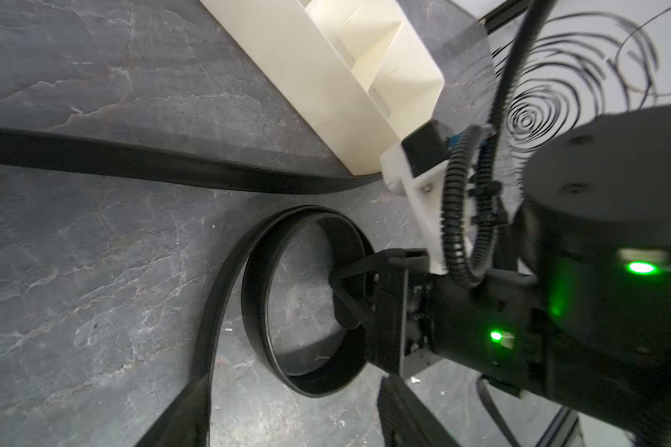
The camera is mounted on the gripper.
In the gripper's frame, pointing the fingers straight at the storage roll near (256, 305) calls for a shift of 27 millimeters to the left and 52 millimeters down.
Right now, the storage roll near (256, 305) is 109 millimeters from the gripper tips.
